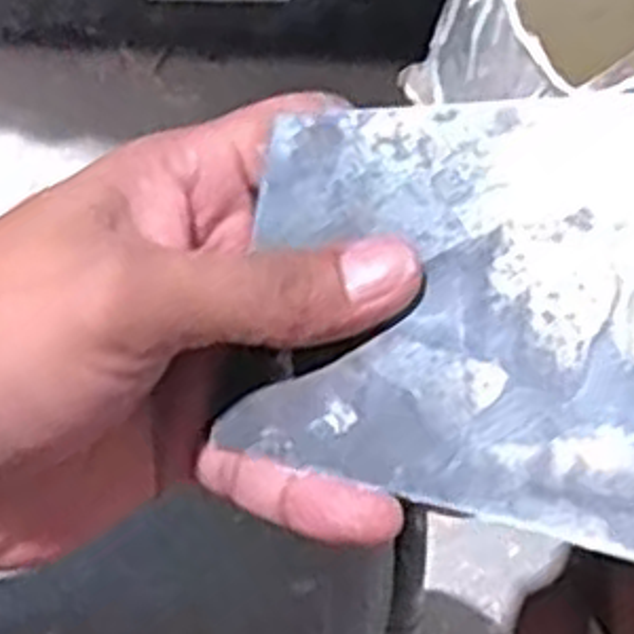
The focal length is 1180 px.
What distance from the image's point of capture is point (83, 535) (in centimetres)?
27.2

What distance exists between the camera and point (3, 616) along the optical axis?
38.5 cm

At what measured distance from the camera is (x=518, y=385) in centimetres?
24.7

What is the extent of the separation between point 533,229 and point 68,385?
0.337ft

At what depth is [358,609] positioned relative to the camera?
1.330 feet

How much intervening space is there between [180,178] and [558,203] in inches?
3.34

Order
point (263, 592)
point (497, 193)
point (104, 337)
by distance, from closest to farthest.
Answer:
point (104, 337)
point (497, 193)
point (263, 592)

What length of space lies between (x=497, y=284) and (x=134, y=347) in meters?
0.078

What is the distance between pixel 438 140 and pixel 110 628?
194mm

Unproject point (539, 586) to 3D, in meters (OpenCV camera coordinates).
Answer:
(0.063, 0.076, 0.334)

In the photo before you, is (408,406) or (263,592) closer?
(408,406)

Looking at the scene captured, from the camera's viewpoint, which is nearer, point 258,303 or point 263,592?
point 258,303

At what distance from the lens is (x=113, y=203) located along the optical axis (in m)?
0.259

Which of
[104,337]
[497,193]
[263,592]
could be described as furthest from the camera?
[263,592]

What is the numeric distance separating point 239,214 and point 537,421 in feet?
0.276

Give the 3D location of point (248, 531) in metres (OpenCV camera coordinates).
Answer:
(-0.022, 0.069, 0.380)

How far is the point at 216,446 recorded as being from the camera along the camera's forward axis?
26.7cm

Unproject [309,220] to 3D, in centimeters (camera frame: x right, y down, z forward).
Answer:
(-0.2, -2.2, 27.0)

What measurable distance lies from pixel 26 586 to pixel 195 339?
0.180 meters

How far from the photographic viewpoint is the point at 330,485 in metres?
0.250

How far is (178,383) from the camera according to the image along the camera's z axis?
27.5cm

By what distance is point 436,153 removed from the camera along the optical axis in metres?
0.266

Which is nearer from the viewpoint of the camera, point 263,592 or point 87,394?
point 87,394
